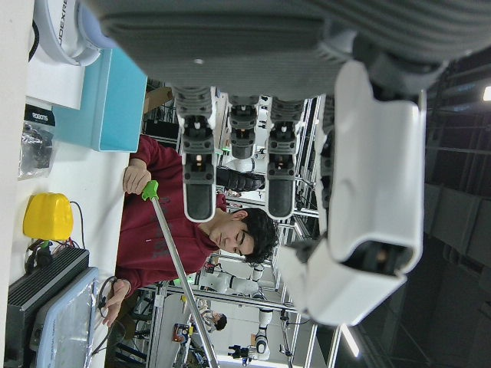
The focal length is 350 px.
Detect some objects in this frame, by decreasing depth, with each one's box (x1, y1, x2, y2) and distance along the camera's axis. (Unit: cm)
- light blue bin: [53, 48, 147, 152]; 84.4 cm
- clear plastic bag: [18, 105, 56, 179]; 61.3 cm

